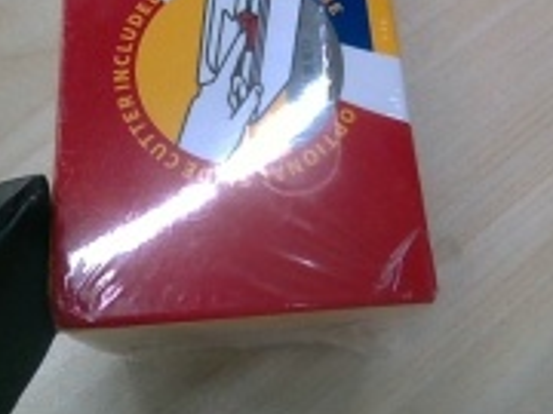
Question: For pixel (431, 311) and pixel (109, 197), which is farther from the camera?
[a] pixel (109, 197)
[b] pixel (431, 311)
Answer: [b]

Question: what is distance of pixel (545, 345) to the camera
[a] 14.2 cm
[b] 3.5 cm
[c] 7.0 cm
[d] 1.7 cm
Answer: [a]

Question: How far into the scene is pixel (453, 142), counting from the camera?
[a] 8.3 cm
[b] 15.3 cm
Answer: [b]

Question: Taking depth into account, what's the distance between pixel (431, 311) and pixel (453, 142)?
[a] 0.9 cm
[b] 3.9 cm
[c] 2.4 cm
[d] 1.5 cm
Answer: [b]

